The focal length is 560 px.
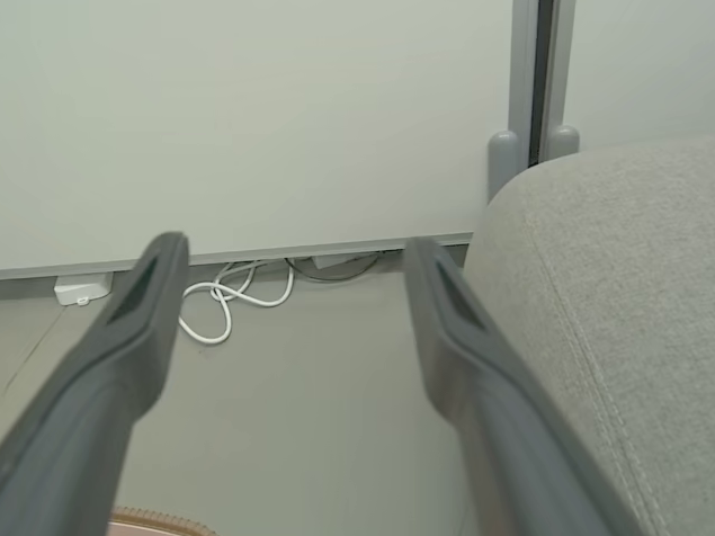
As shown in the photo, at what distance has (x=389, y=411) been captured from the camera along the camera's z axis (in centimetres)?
71.2

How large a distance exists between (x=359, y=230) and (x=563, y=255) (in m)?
0.510

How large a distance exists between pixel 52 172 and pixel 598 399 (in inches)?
31.52

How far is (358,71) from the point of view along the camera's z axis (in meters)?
0.709

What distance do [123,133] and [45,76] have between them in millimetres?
128

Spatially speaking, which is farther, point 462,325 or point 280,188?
point 280,188

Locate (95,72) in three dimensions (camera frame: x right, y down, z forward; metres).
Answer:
(-0.358, -0.266, 0.700)

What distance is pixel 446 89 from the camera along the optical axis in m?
0.728

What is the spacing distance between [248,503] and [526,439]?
2.036 feet

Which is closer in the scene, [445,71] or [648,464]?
[648,464]

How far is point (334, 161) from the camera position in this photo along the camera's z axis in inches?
31.06

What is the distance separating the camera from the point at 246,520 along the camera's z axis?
606mm

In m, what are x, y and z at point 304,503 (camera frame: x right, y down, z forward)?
(-0.060, 0.258, 0.620)

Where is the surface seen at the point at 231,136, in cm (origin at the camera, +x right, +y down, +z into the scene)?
(-18.1, -18.7, 76.1)

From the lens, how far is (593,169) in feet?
1.435

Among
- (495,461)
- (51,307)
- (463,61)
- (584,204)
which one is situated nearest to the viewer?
(495,461)

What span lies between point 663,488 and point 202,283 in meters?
0.795

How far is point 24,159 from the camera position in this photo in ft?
2.544

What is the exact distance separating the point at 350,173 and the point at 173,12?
0.324 metres

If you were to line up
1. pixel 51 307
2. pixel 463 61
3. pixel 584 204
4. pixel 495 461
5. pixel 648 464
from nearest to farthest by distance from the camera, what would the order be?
pixel 495 461 → pixel 648 464 → pixel 584 204 → pixel 463 61 → pixel 51 307

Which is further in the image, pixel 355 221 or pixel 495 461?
pixel 355 221

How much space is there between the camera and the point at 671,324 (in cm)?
29.2

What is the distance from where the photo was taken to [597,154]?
0.466 metres
